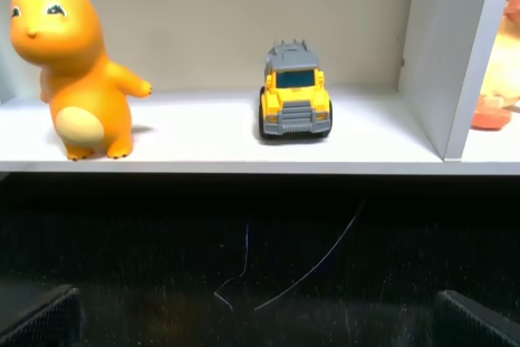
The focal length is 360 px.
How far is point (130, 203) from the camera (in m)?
0.446
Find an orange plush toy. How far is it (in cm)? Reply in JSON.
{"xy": [57, 32], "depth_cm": 25.6}
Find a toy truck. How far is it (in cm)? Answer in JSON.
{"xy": [295, 102], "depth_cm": 30.0}
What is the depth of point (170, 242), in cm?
37.3
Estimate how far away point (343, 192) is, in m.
0.427
